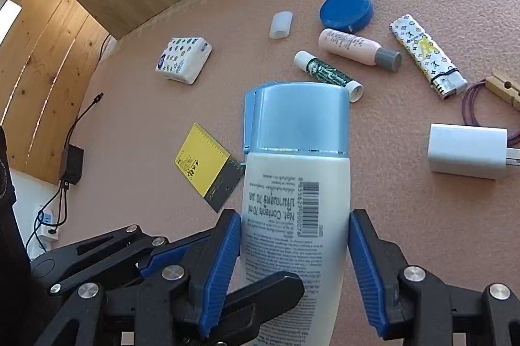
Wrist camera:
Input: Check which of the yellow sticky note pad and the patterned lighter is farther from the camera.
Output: The yellow sticky note pad.
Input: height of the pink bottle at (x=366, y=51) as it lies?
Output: 20 millimeters.
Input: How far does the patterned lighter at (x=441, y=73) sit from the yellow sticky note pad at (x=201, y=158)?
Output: 232 millimeters.
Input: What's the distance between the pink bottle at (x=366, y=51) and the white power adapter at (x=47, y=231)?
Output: 645 millimeters.
